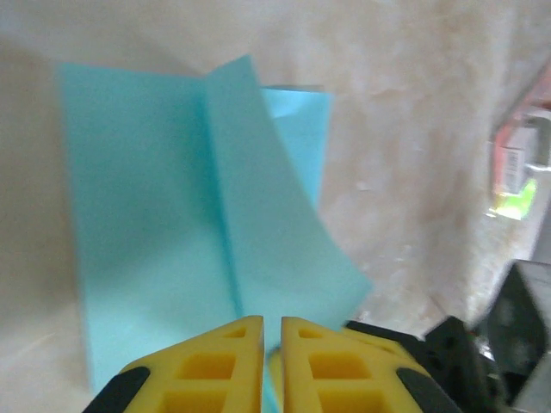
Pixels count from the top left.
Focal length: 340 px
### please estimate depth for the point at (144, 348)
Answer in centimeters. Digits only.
11.9

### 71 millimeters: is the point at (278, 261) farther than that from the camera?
yes

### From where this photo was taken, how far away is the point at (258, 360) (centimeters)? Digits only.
7.0

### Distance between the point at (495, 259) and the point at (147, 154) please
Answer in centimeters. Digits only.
42.8

